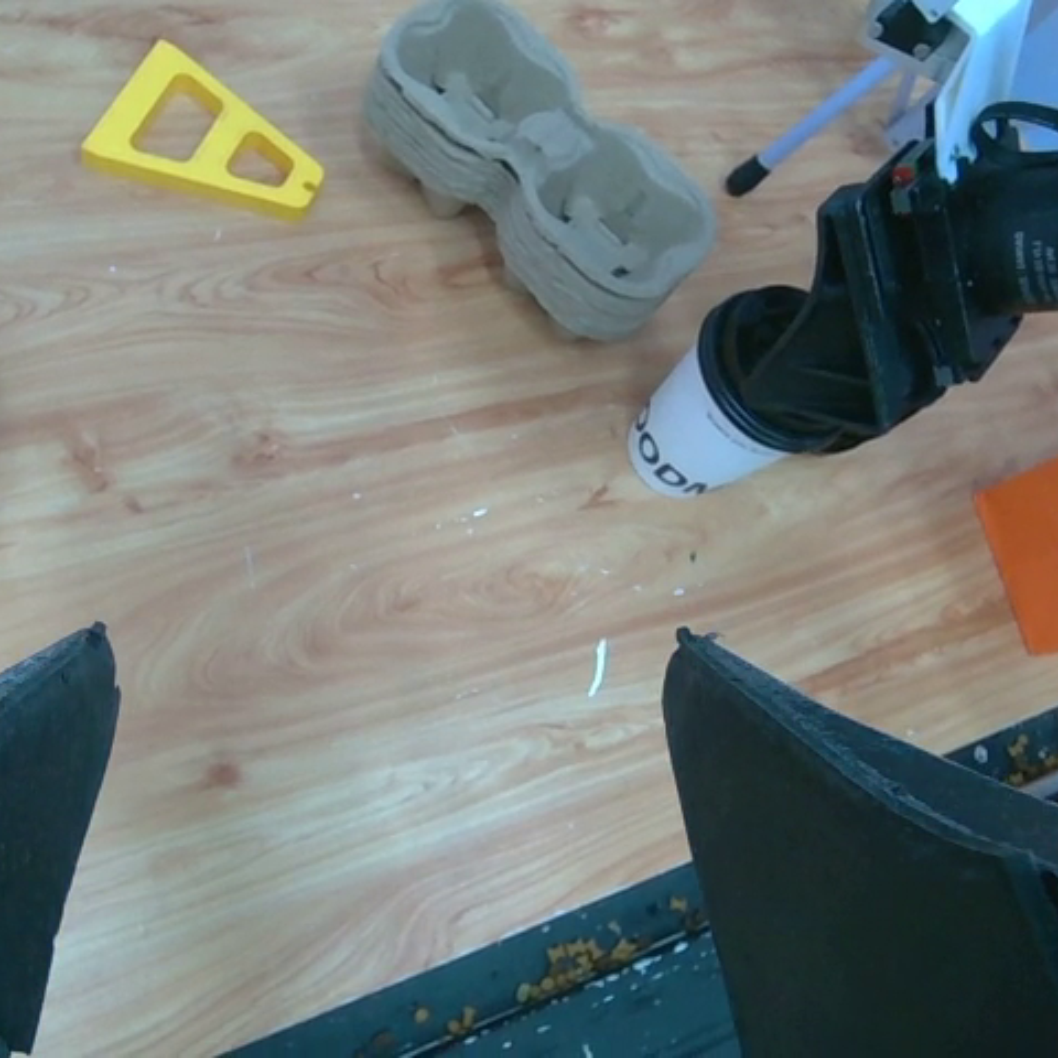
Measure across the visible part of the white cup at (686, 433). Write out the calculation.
Actual span ≈ 6.3 cm
Edges: (653, 394), (729, 483)
Span in the image = √((729 − 653)² + (483 − 394)²) = 117 px
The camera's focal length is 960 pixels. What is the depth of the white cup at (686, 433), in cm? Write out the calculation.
Distance from the camera = focal length × actual span / span in the image = 960 × 6.3 / 117 = 51.7 cm
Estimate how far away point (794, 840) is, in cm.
10.1
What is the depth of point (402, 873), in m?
0.46
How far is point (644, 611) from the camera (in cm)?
54.0
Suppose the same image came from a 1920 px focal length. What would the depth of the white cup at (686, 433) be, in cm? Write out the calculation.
Distance from the camera = focal length × actual span / span in the image = 1920 × 6.3 / 117 = 103.4 cm
